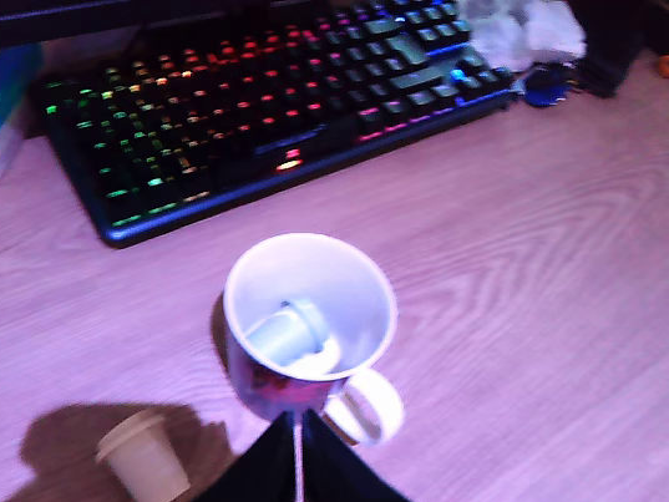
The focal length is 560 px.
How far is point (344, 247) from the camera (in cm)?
28.8
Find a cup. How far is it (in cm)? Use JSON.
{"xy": [136, 449], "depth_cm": 26.9}
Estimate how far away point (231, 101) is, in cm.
38.8
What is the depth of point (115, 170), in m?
0.347
